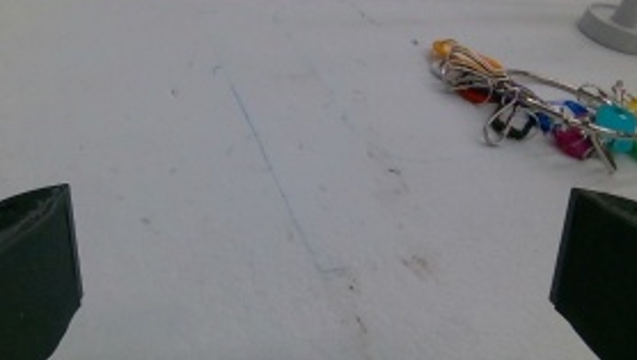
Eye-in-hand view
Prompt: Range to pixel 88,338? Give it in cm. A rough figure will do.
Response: 16 cm.

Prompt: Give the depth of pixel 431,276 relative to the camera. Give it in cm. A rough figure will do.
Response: 21 cm.

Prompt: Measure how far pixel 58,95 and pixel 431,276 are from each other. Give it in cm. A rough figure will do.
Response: 20 cm.

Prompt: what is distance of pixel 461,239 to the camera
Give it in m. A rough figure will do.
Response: 0.23 m.

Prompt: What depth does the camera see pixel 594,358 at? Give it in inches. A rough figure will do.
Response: 8 in.

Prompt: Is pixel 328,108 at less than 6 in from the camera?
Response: Nope.

